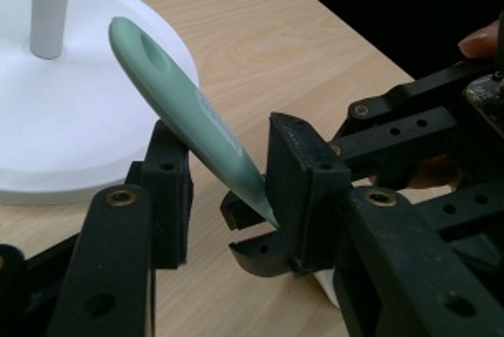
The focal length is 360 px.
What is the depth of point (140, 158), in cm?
20.6
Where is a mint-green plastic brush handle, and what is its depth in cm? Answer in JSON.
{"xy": [173, 95], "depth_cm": 8.9}
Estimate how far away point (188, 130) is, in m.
0.092
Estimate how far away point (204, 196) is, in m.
0.219
